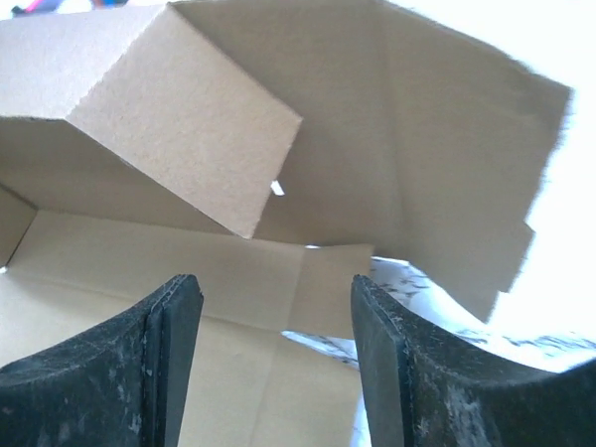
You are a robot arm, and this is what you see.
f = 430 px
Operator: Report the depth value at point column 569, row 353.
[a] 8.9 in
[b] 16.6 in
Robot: a
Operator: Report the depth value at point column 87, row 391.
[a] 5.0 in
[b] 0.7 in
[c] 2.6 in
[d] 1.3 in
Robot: c
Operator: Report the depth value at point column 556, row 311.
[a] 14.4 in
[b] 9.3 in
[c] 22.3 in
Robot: b
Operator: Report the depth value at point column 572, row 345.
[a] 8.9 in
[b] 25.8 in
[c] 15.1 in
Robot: a
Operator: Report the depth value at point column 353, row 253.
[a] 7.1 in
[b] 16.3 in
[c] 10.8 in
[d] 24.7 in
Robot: c
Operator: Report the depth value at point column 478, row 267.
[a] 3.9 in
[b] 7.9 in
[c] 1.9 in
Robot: b
